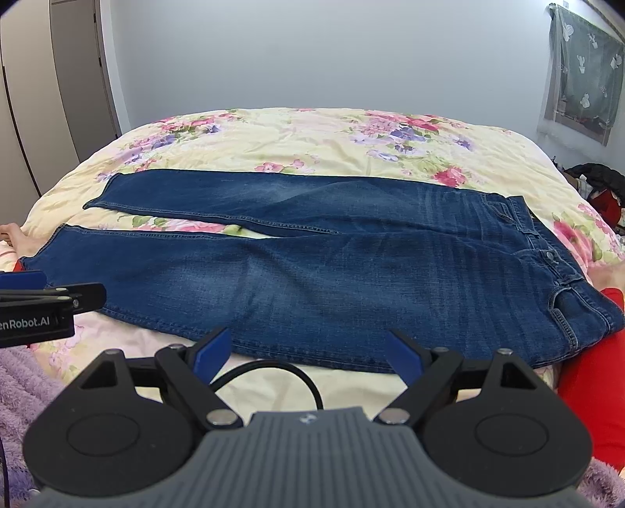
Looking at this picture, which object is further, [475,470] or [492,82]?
[492,82]

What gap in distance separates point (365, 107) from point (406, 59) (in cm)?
49.1

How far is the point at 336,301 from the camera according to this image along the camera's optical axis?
343 millimetres

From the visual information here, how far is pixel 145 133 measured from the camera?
0.95 m

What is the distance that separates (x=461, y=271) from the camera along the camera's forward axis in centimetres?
34.5

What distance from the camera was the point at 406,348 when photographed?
0.10m

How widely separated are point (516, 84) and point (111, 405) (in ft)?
8.05

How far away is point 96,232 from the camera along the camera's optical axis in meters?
0.47

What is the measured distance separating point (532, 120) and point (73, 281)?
265.2 centimetres

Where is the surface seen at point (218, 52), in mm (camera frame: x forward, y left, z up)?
(1851, 737, 1716)

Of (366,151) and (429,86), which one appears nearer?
(366,151)

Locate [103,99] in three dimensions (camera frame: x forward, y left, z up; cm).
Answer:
(202.9, 205.2, 163.1)

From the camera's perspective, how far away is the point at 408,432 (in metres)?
0.05

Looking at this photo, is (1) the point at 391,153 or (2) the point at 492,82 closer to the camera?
(1) the point at 391,153

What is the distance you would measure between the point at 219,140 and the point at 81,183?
1.508 feet

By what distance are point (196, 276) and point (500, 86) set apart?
7.486ft

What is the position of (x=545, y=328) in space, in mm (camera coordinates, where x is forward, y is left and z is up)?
(257, -280, -78)

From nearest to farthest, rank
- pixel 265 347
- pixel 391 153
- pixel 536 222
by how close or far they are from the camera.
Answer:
pixel 265 347, pixel 536 222, pixel 391 153

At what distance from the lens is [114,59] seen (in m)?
1.94

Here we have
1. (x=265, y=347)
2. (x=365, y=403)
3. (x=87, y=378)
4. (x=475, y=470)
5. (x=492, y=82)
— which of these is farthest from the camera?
(x=492, y=82)

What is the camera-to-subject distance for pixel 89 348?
30.0 centimetres

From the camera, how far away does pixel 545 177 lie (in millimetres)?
599

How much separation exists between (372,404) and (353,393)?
0.073 feet
